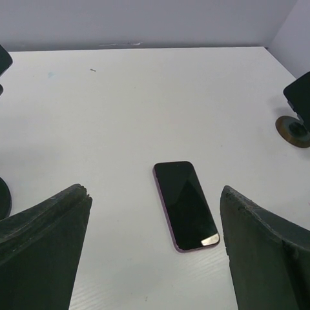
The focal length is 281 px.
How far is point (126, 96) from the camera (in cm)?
55.2
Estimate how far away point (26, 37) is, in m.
0.55
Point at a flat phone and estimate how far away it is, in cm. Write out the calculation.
Pixel: (185, 204)
Edges: (173, 162), (199, 249)
Apparent span = √((199 - 173)² + (249 - 162)²) = 91 px
Real span ≈ 14.6 cm
Depth = focal length · real span / apparent span = 281 · 14.6 / 91 = 45.1 cm
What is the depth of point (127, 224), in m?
0.39
